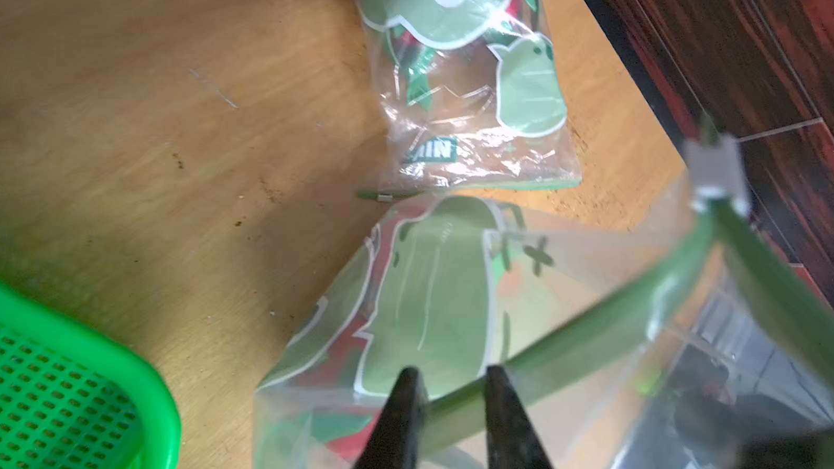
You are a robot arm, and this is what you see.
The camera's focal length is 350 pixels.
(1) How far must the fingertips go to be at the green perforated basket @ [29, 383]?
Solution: approx. 13.1 inches
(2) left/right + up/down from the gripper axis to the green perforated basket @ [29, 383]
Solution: 11.3 inches left and 5.4 inches down
